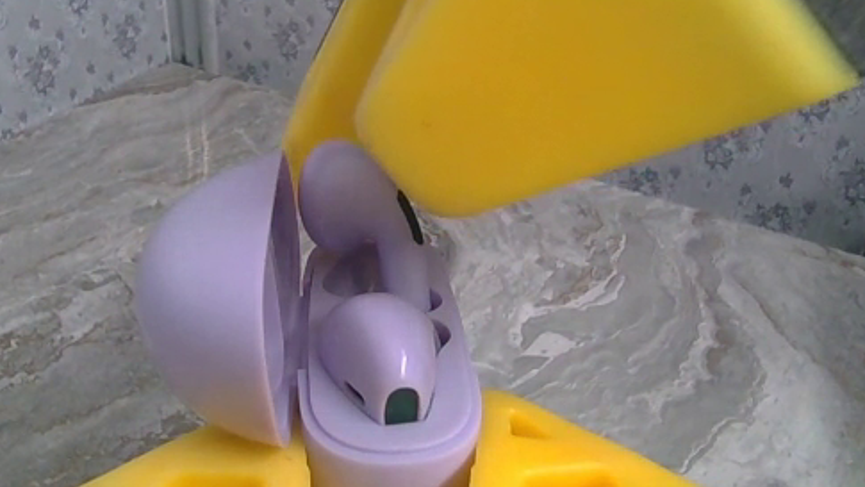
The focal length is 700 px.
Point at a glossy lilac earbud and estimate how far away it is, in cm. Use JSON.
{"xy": [377, 341], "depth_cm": 7.6}
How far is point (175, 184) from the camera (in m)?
0.574
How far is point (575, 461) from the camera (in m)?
0.073
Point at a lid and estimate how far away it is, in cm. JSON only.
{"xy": [218, 266], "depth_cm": 6.9}
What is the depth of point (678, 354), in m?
0.444
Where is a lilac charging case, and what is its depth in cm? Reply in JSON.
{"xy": [230, 318], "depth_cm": 6.7}
